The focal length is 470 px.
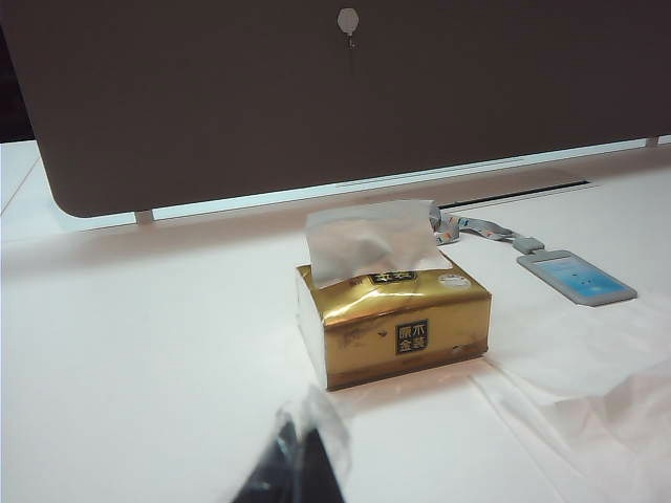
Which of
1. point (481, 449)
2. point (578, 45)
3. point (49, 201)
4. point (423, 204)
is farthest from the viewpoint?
point (578, 45)

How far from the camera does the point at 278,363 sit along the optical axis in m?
0.384

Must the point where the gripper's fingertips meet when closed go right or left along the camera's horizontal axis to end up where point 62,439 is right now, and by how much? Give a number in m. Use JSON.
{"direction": "left", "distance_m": 0.178}

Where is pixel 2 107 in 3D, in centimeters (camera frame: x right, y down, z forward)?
(-174.8, -74.4, 243.2)

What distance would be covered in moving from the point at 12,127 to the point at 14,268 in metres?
2.448

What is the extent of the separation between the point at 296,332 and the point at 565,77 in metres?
0.709

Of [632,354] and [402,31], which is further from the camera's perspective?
[402,31]

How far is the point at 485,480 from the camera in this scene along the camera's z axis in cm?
28.0

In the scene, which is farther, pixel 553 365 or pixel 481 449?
pixel 553 365

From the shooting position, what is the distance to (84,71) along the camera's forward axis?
1.854ft

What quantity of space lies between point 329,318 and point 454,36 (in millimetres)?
571

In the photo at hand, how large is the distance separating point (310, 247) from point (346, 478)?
0.515ft

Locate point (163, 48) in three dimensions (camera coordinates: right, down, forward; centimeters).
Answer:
(-22.2, -25.0, 58.7)

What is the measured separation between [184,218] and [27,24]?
0.286m

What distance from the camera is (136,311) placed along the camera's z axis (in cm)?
46.0

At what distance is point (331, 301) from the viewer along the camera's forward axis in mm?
349

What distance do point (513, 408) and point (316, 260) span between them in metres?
0.173

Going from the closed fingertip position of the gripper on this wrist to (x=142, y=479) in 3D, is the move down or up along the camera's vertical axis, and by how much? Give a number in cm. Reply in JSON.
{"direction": "down", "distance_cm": 9.8}

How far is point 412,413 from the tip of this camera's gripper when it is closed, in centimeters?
25.2

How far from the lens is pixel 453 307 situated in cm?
35.6

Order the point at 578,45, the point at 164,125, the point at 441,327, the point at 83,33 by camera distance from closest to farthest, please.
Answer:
the point at 441,327
the point at 83,33
the point at 164,125
the point at 578,45

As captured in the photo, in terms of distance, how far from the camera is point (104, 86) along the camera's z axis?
1.900 feet

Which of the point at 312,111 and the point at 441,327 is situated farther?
the point at 312,111

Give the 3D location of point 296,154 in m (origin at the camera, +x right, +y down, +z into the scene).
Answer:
(-0.072, -0.146, 0.709)

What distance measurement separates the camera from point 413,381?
359 mm

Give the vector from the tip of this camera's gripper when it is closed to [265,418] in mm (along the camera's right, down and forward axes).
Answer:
(-45, 77, 234)

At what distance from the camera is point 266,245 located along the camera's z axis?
59.4 cm
